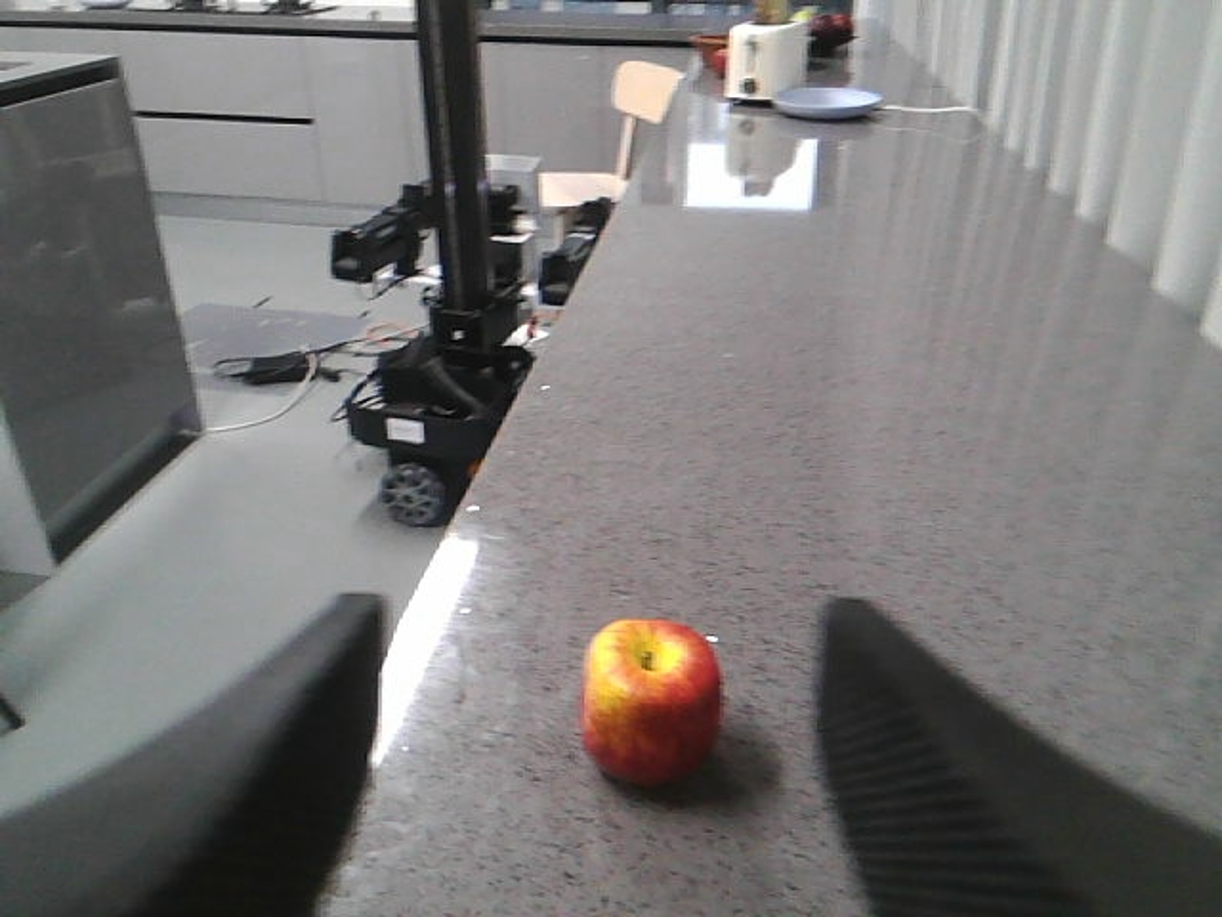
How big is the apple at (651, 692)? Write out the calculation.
Actual size ~ 7.6 cm
Endpoints: (651, 619), (651, 786)
Size in the image = 786 - 619 = 167 px
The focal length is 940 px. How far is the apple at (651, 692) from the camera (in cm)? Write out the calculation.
Distance from the camera = focal length * actual size / size in the image = 940 * 7.6 / 167 = 42.8 cm
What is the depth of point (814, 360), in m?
0.908
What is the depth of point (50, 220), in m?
1.921
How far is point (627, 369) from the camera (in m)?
0.889
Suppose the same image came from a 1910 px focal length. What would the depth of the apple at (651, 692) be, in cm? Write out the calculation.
Distance from the camera = focal length * actual size / size in the image = 1910 * 7.6 / 167 = 86.9 cm
